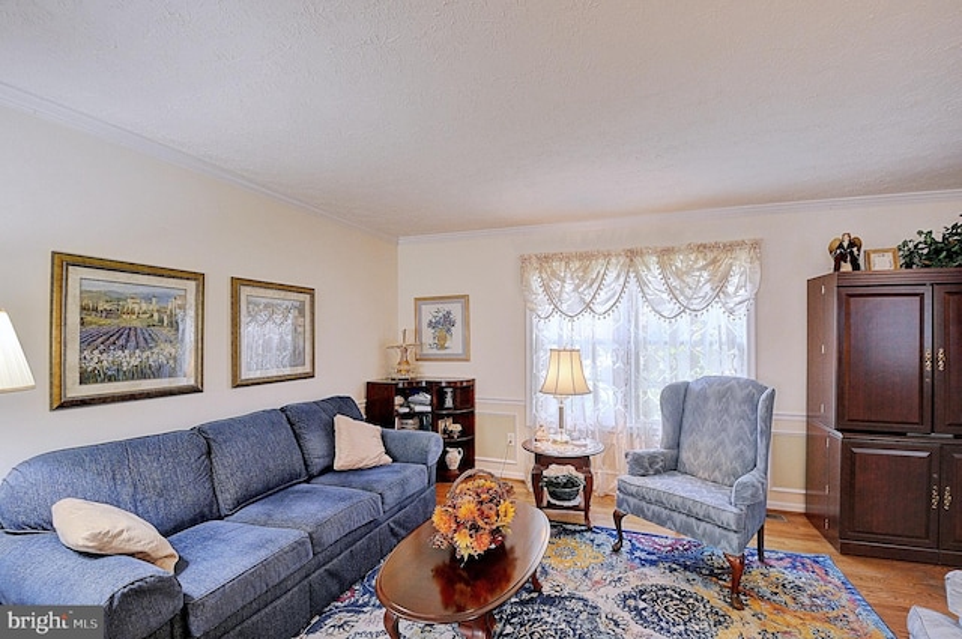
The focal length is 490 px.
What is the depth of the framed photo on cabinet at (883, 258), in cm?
356.1
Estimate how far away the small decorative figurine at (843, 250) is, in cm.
351.8
